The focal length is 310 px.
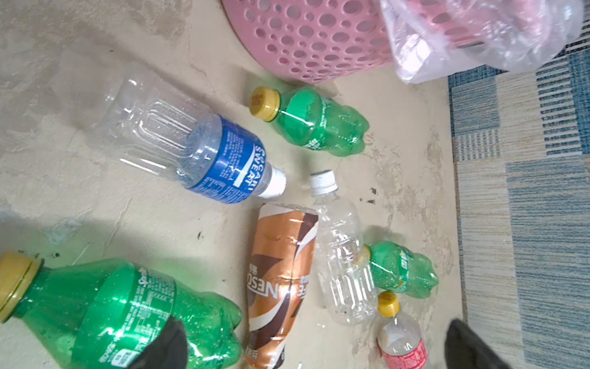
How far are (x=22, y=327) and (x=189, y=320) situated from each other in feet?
0.321

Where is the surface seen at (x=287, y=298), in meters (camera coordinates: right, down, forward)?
(-0.006, 0.093, 0.290)

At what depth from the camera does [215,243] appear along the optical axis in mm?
305

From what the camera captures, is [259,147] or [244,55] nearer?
[259,147]

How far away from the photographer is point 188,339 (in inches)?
8.81

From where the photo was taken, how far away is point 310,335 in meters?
0.382

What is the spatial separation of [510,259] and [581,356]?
0.187m

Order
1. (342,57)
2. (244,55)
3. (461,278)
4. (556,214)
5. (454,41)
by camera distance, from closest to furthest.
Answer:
(454,41) < (342,57) < (244,55) < (556,214) < (461,278)

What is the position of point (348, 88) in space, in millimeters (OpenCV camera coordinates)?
(83, -138, 466)

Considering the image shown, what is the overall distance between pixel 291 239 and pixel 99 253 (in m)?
0.145

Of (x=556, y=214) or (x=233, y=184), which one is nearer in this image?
(x=233, y=184)

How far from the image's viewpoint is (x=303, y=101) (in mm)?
325

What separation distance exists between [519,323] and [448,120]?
440 mm

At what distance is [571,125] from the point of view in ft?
2.040

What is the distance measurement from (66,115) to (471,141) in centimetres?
82.0

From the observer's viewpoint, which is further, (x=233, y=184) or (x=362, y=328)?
(x=362, y=328)

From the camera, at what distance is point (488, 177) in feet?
2.412

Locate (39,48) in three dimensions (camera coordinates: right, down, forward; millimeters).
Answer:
(-175, -88, 222)

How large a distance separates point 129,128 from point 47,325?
0.109 meters

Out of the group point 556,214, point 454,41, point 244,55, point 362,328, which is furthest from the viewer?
point 556,214

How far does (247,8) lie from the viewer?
0.299 metres

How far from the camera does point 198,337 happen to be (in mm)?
229

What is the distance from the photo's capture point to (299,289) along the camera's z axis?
0.295 metres
